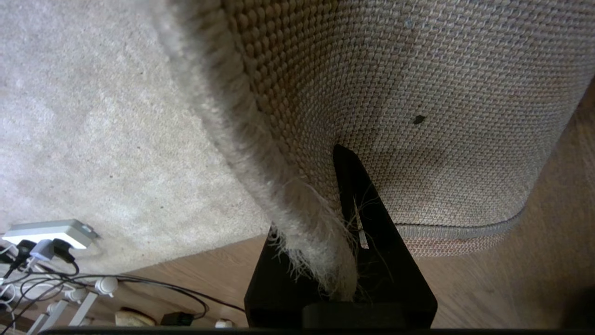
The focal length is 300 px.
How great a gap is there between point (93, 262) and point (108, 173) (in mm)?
419

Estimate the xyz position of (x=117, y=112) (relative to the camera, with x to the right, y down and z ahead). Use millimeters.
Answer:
(-198, -67, 333)

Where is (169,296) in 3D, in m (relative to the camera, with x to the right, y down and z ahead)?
(-0.341, 0.331, 0.811)

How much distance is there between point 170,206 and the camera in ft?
1.53

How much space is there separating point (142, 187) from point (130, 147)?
85 millimetres

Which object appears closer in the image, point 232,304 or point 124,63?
point 124,63

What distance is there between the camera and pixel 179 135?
345mm

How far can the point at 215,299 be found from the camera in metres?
0.78

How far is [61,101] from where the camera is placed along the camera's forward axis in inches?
13.15

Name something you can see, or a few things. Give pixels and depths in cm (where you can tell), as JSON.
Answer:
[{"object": "coarse woven tan backing", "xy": [441, 116]}, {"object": "white power strip", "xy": [48, 232], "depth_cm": 55.6}]

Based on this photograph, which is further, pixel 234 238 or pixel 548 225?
pixel 234 238

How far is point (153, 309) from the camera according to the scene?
36.49 inches

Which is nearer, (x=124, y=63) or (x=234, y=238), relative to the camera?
(x=124, y=63)

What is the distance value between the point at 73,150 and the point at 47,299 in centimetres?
78.4

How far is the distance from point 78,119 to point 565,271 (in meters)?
0.67

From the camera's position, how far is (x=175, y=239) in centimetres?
54.9

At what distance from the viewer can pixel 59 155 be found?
0.41 meters

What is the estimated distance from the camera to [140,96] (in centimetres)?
31.0
